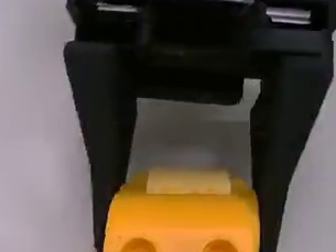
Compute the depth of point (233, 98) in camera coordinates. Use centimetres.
18.6 centimetres

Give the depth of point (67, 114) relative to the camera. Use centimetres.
23.4 centimetres

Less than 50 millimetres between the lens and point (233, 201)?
nope

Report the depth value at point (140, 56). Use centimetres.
15.8 centimetres

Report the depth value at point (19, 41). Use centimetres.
27.1 centimetres

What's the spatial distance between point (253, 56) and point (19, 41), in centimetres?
17.3 centimetres

